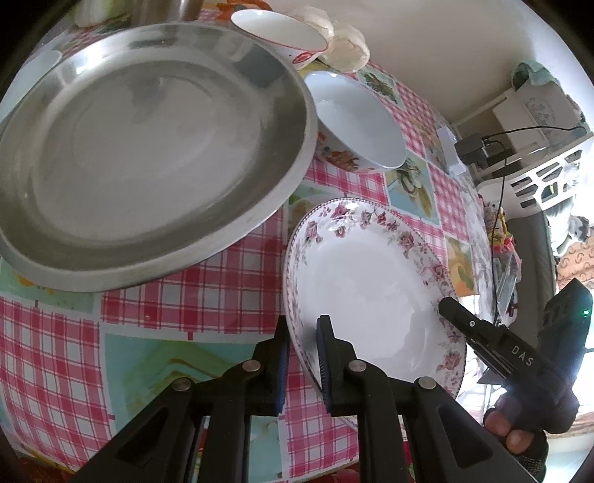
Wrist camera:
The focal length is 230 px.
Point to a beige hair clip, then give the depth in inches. not in the image
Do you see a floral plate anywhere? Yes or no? yes
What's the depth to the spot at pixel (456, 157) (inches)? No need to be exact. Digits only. 14
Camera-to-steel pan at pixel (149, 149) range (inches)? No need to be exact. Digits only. 4
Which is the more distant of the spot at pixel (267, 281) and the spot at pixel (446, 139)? spot at pixel (446, 139)
